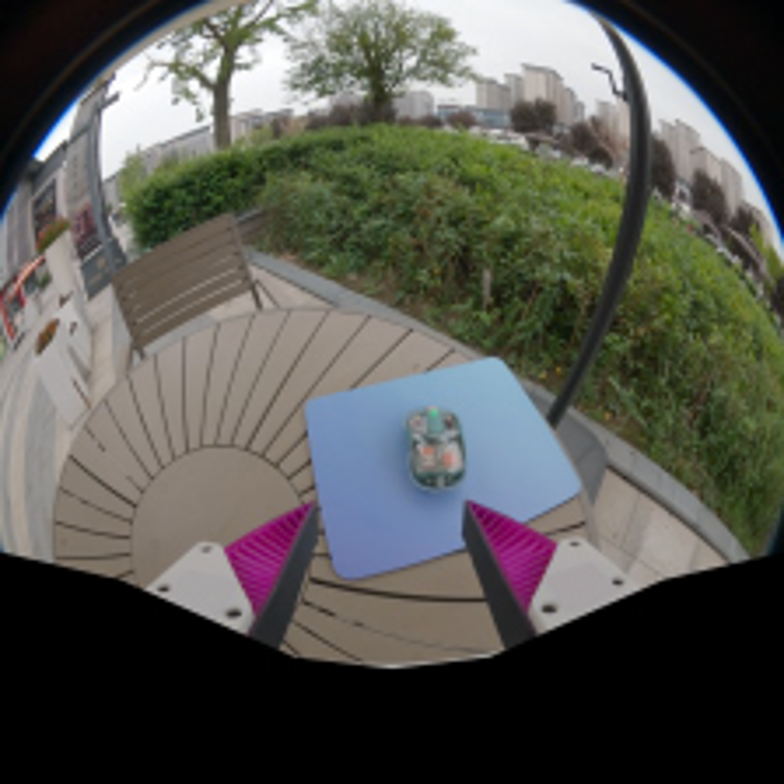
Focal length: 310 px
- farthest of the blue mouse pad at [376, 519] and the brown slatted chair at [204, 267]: The brown slatted chair.
